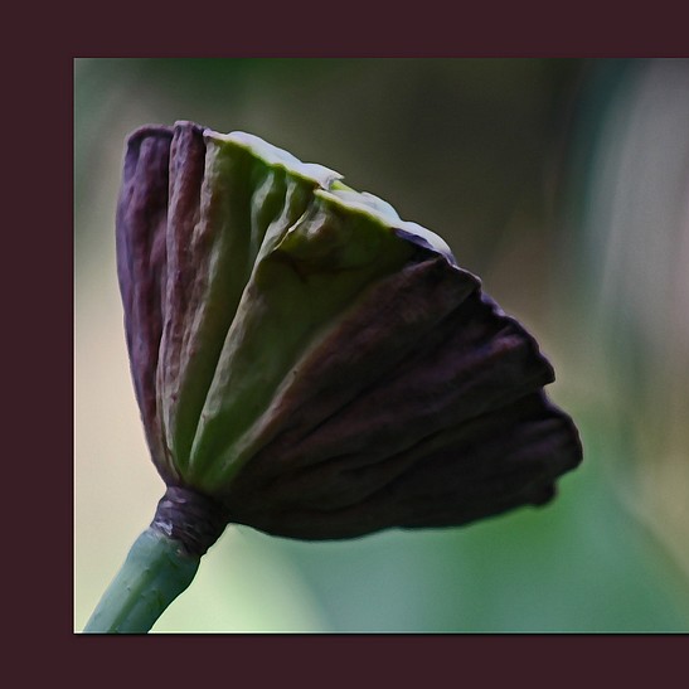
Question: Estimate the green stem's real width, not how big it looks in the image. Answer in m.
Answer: 0.01 m

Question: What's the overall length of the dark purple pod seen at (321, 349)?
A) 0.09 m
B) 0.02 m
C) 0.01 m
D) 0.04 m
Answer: A) 0.09 m

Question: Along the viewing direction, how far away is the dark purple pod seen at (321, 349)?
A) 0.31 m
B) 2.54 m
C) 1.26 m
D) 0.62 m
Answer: A) 0.31 m

